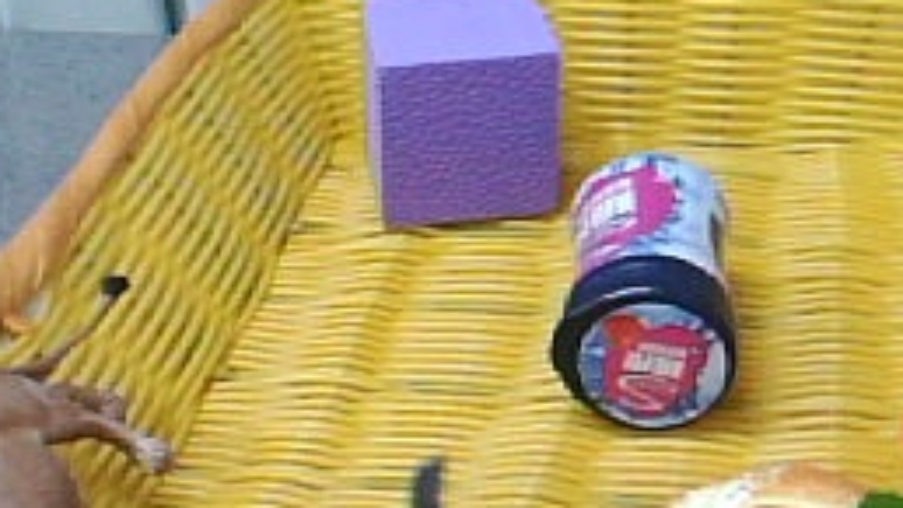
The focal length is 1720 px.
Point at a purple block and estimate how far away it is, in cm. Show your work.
Position in the image: (463, 61)
Opposite edges: (367, 109), (556, 103)
Size in the image = sqrt((556 - 367)**2 + (109 - 103)**2) = 189 px
True size ~ 6.2 cm
Depth = focal length * true size / size in the image = 1720 * 6.2 / 189 = 56.4 cm
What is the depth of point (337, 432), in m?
0.486
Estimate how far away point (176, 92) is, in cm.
55.8
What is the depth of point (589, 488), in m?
0.457
